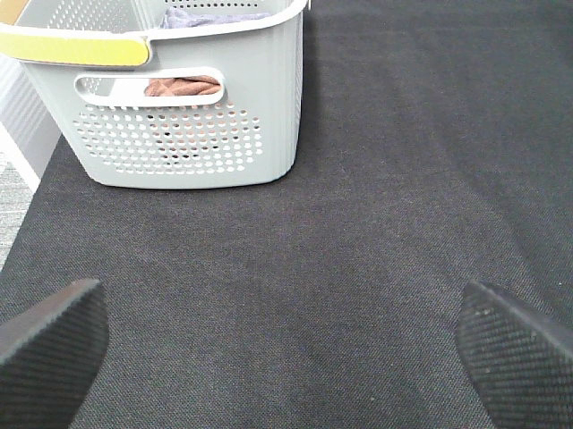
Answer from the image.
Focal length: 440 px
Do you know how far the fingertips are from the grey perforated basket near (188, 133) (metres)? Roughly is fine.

About 0.28m.

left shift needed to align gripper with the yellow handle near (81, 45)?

Yes.

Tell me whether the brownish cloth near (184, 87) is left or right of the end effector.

Left.

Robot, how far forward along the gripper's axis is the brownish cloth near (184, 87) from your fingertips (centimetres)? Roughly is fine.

About 31cm.

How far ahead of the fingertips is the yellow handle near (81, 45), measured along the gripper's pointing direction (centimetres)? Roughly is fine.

About 22cm.

